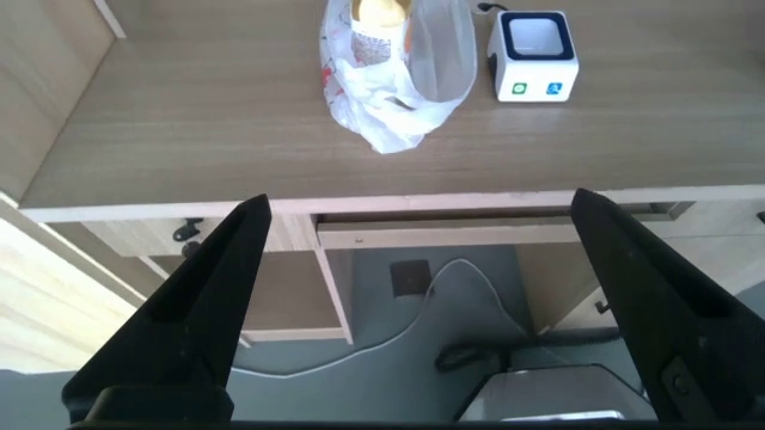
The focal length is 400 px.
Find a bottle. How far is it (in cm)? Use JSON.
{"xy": [380, 41], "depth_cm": 42.0}
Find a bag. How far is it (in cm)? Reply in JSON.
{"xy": [391, 100], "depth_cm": 38.9}
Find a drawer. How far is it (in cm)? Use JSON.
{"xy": [139, 238], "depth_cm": 52.0}
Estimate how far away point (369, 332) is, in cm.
106.3
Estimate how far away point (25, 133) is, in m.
0.46
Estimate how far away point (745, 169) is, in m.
0.45
